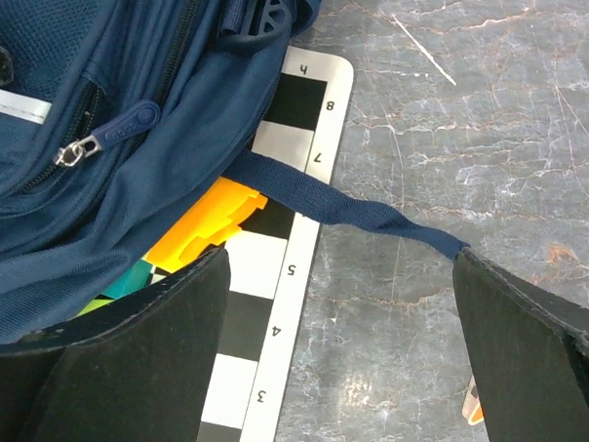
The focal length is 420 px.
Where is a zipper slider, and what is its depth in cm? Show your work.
Position in the image: (139, 119)
Opposite edges: (59, 165), (159, 106)
Size in the image = sqrt((159 - 59)**2 + (165 - 106)**2) = 116 px
Actual size ~ 4.7 cm
Distance = focal length * actual size / size in the image = 420 * 4.7 / 116 = 17.0 cm
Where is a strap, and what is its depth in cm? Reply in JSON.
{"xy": [257, 171], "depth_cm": 23.6}
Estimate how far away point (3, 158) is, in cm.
16.8
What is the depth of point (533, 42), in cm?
30.8
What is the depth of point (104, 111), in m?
0.18
